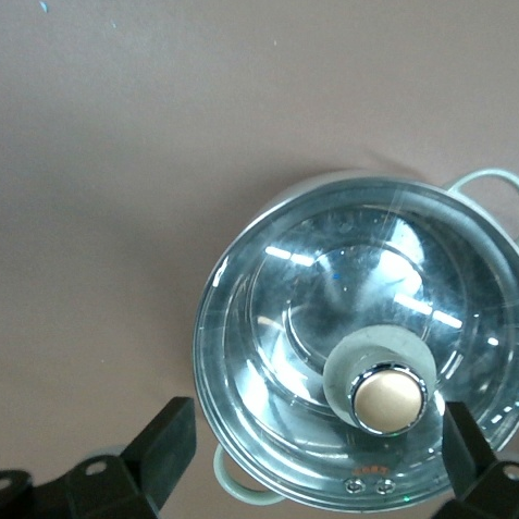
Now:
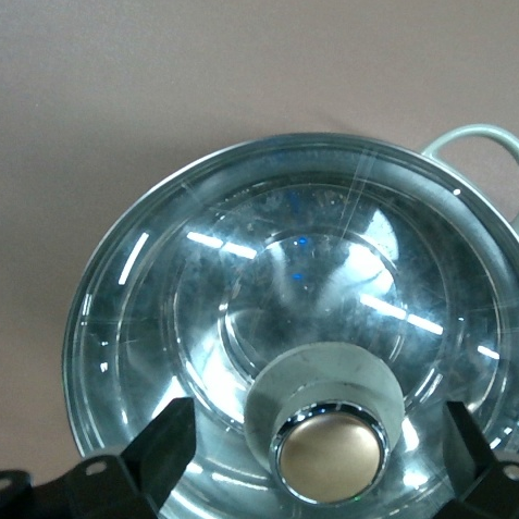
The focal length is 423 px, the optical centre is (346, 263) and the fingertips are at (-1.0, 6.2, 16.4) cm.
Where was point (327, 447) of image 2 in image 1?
[385, 393]
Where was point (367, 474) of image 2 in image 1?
[413, 412]
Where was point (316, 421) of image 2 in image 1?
[377, 377]
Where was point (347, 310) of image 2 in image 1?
[385, 304]
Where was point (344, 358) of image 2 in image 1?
[394, 335]
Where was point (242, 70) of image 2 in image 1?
[302, 113]
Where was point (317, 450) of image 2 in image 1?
[379, 396]
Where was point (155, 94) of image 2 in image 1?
[235, 133]
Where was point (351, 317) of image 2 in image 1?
[389, 310]
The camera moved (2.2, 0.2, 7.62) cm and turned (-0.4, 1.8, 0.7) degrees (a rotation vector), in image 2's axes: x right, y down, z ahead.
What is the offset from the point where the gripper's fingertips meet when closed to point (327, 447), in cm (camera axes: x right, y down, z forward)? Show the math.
Same point in image 1: (385, 393)
Lens distortion: small
With the camera's turn undone = (385, 393) rotated by (0.4, -1.8, -0.7) degrees = (373, 389)
Disparity in y = 389 - 447 = -58 px
Pixels from centre = 389 - 263 = 126 px
Depth = (focal length * move down - pixels from centre * move ahead) / disparity = (423 * 0.2 - 126 * 7.62) / (-58) = (84.6 - 960.12) / (-58) = -875.52 / (-58) = 15.1 cm
Right of the camera = (x - centre x) * depth / focal length = (327 - 346) * 15.1 / 423 = -0.7 cm
Down from the camera = (y - centre y) * depth / focal length = (447 - 263) * 15.1 / 423 = 6.6 cm
Offset = (right, down, depth) - fingertips = (-0.7, 6.6, 15.1) - (-1.0, 6.2, 16.4) = (0.3, 0.4, -1.3) cm
Is that point where the fingertips would close? yes
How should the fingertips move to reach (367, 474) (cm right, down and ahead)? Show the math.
Same point in image 1: (413, 412)
Lens distortion: small
With the camera's turn undone = (413, 412) rotated by (0.4, -1.8, -0.7) degrees = (401, 407)
Disparity in y = 407 - 474 = -67 px
Pixels from centre = 407 - 263 = 144 px
Depth = (focal length * move down - pixels from centre * move ahead) / disparity = (423 * 0.2 - 144 * 7.62) / (-67) = (84.6 - 1097.28) / (-67) = -1012.68 / (-67) = 15.1 cm
Right of the camera = (x - centre x) * depth / focal length = (367 - 346) * 15.1 / 423 = 0.7 cm
Down from the camera = (y - centre y) * depth / focal length = (474 - 263) * 15.1 / 423 = 7.5 cm
Offset = (right, down, depth) - fingertips = (0.7, 7.5, 15.1) - (-1.0, 6.2, 16.4) = (1.7, 1.3, -1.3) cm
Is that point where the fingertips would close? maybe
